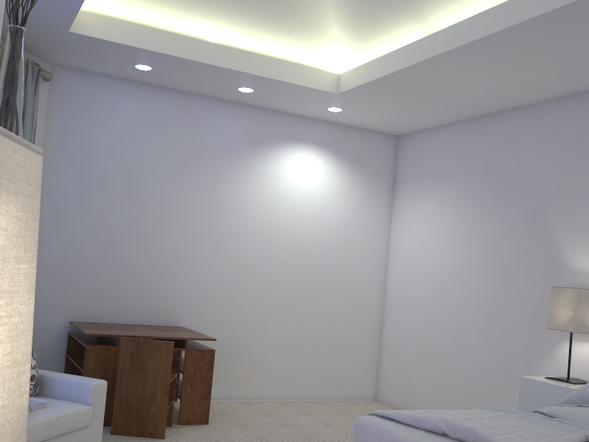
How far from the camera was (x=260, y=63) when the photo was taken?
473cm

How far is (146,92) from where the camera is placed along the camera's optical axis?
17.0 feet

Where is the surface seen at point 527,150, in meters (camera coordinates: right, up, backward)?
(1.70, 0.51, -4.87)

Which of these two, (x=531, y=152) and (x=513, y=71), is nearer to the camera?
(x=513, y=71)

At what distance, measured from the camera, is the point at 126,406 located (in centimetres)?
405

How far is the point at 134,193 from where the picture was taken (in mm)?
5108

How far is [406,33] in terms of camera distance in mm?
4415

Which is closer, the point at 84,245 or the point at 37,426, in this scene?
the point at 37,426

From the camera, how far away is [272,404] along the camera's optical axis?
17.9ft

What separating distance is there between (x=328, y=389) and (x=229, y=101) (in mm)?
2683

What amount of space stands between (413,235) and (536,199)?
1.38 metres

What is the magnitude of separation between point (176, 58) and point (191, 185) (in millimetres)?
1175

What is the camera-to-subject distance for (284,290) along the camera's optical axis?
18.7 ft

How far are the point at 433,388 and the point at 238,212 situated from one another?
2.19 m

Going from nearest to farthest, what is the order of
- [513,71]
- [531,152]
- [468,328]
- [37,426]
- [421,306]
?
[37,426]
[513,71]
[531,152]
[468,328]
[421,306]

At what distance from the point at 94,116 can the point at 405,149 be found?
2.84 metres

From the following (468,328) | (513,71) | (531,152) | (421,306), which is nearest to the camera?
(513,71)

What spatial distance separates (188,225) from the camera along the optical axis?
5.30 m

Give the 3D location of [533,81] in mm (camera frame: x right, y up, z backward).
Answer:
(1557, 908, -4370)

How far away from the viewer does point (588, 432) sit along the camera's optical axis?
2.75m

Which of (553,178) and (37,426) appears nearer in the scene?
(37,426)

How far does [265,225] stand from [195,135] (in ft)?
3.18

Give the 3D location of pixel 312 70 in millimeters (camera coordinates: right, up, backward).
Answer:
(130, 1121, -4927)
